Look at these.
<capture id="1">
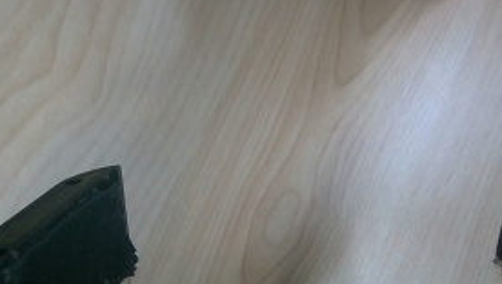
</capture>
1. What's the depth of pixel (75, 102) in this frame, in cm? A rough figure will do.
Pixel (75, 102) sits about 18 centimeters away.
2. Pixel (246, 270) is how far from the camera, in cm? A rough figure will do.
Roughly 16 centimeters from the viewpoint.
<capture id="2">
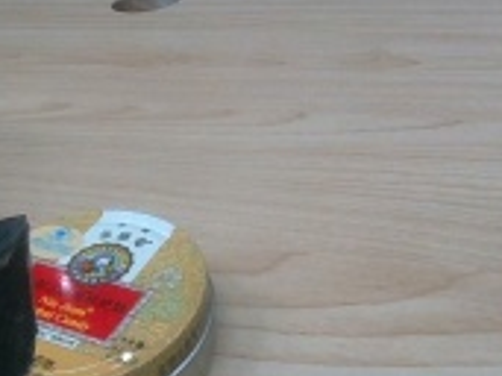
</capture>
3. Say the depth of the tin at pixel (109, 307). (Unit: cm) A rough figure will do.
I'd say 16 centimeters.
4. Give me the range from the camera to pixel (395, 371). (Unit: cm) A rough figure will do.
That's 17 centimeters.
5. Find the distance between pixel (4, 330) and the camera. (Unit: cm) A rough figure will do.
8 centimeters.
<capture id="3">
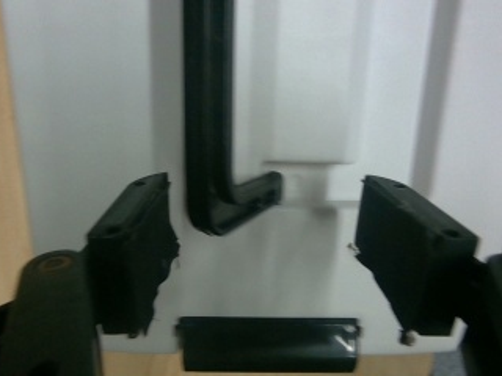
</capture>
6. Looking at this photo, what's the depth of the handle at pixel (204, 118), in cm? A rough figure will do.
It's 9 centimeters away.
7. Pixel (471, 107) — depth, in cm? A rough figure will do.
I'd say 12 centimeters.
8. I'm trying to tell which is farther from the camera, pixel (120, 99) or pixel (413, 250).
I'd go with pixel (120, 99).
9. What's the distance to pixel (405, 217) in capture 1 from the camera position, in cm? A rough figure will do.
Its depth is about 16 centimeters.
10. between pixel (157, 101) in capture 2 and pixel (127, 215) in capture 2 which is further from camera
Farther: pixel (157, 101) in capture 2
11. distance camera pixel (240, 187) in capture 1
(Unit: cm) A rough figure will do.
17 centimeters, roughly.
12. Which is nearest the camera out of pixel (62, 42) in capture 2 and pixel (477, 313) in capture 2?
Pixel (477, 313) in capture 2 is the nearer one.
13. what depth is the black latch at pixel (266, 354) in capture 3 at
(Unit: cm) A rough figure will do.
About 13 centimeters from the camera.
